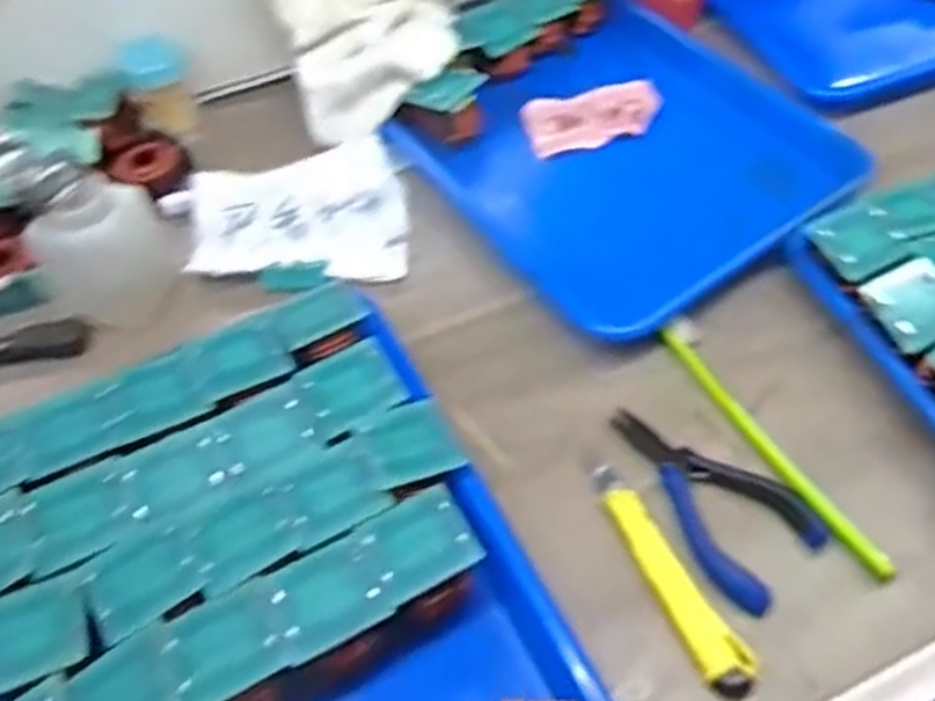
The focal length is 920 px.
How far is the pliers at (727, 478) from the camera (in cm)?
48.6
